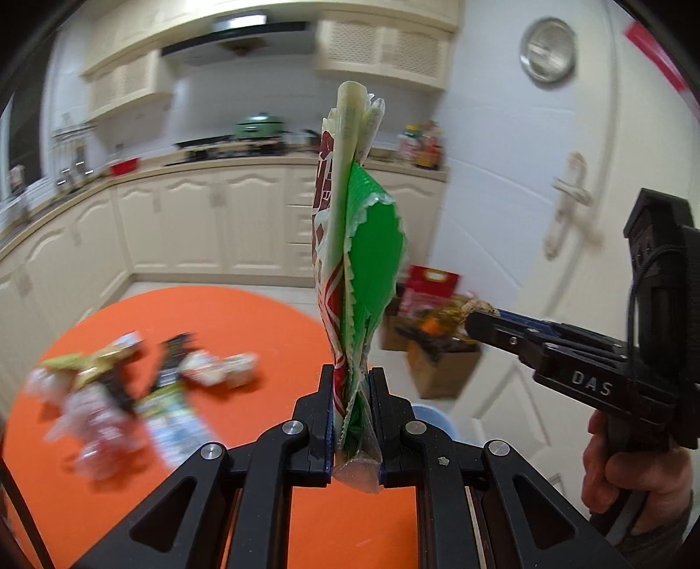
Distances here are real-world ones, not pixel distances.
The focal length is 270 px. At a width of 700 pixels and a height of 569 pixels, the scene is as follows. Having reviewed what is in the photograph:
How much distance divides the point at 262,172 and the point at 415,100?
3.307 ft

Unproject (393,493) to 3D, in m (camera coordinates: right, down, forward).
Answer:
(0.032, 0.143, 0.161)

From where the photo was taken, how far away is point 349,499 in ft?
0.509

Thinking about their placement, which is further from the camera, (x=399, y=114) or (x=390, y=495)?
(x=399, y=114)

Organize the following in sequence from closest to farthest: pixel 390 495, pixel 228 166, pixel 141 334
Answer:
pixel 390 495 → pixel 141 334 → pixel 228 166

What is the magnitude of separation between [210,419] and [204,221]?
4.589 feet

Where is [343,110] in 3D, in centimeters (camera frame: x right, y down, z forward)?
(-0.1, -4.6, 5.7)

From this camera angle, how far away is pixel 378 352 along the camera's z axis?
116.6 centimetres

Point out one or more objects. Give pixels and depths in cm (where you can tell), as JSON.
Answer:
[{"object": "round orange table", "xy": [245, 315], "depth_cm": 30.2}, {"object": "white door", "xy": [569, 197]}]

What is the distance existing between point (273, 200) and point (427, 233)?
789 mm

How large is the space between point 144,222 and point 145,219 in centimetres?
2.1

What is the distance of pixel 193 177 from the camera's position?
1151 mm

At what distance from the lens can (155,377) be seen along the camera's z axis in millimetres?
214

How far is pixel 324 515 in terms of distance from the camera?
143 mm

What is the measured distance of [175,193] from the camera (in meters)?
1.191

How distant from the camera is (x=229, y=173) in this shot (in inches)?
45.37

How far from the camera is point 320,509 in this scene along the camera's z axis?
0.483 feet
